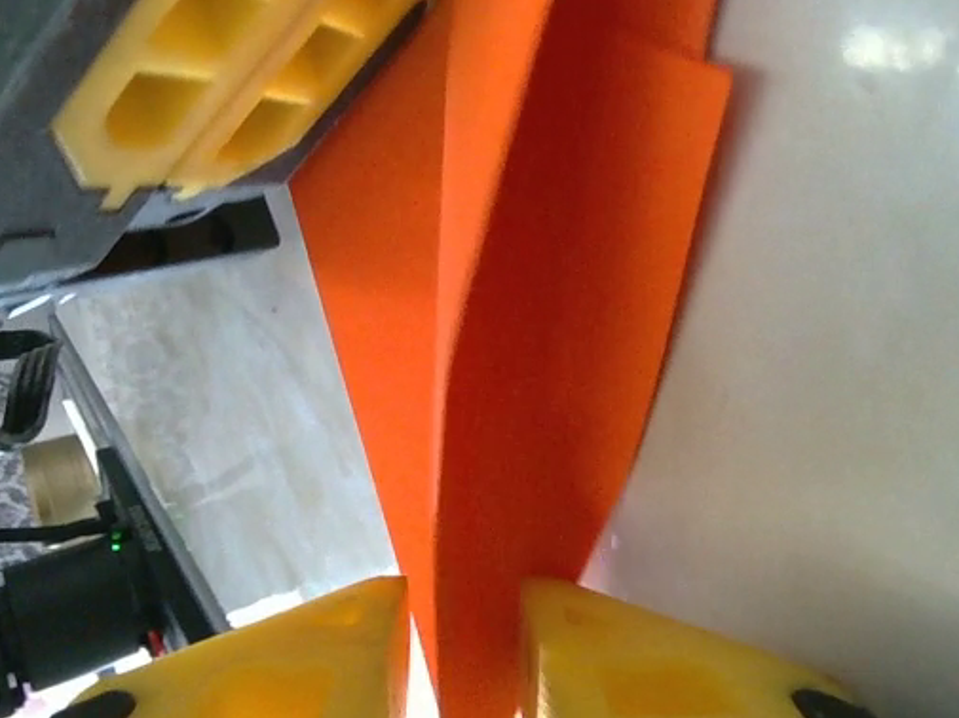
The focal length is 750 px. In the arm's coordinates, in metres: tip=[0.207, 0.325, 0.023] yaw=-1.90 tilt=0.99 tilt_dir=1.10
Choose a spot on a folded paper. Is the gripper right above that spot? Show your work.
Folded paper: at (555, 304)
Spot straight below the gripper: (464, 613)
Gap right in the picture: about 0.005 m
Gap up in the picture: about 0.040 m
Picture right, in the arm's axes = (cos(yaw), sin(yaw)) = (cos(-1.90), sin(-1.90)) = (-0.323, -0.946)
Picture up, in the arm's axes = (-sin(yaw), cos(yaw)) = (0.946, -0.323)
Move = gap right * picture right + gap up * picture up = 0.005 * (-0.323, -0.946) + 0.040 * (0.946, -0.323) = (0.036, -0.018) m
Goal = tip + move = (0.207, 0.325) + (0.036, -0.018) = (0.243, 0.307) m
Distance to move = sqrt(0.036^2 + (-0.018)^2) = 0.040 m
Lined up (within 0.02 m)? 0.040 >= 0.02, so no
